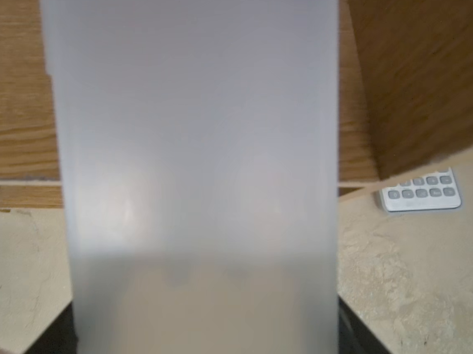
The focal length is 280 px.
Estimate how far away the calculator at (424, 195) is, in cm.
30.2
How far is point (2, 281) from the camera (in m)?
0.286
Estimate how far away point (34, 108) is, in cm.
15.1
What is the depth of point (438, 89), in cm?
10.0
